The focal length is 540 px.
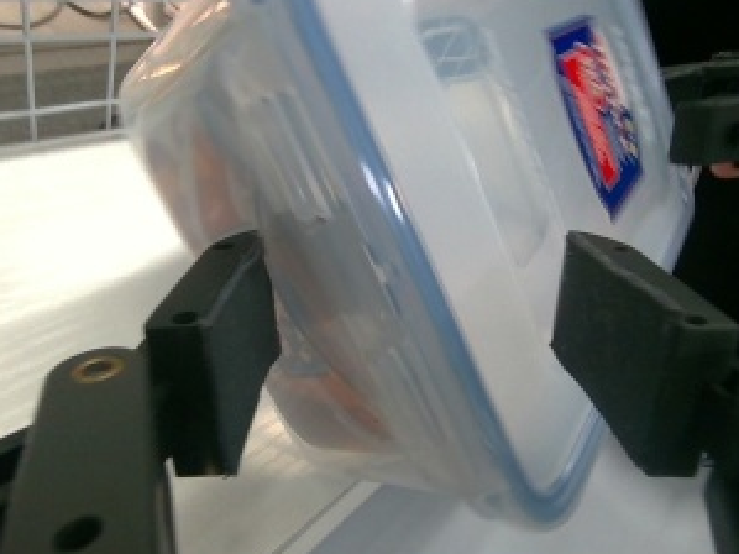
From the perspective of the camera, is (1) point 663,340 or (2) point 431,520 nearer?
(1) point 663,340

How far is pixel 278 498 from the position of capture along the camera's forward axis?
1.057 feet

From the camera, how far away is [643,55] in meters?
0.233

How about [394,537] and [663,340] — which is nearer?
[663,340]

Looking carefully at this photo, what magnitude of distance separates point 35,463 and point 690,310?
0.283 feet

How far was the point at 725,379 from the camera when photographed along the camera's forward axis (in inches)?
3.01

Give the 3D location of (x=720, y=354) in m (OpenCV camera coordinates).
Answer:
(0.050, 0.011, 0.075)

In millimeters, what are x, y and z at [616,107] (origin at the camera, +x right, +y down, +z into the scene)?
(102, -70, 219)

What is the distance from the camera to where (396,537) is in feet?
1.136

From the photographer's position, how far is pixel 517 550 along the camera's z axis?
0.372m

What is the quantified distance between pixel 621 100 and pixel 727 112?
0.142 ft

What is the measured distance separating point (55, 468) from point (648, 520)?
0.492 m

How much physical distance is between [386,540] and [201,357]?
31.3cm

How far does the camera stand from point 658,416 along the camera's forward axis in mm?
79

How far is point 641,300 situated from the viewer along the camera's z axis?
84 mm

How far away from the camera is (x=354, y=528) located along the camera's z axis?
1.114ft

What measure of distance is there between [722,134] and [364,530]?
0.962 ft

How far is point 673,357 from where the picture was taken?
76 mm

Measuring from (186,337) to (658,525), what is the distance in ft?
1.595

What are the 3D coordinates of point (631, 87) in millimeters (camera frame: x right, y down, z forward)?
(113, -82, 230)
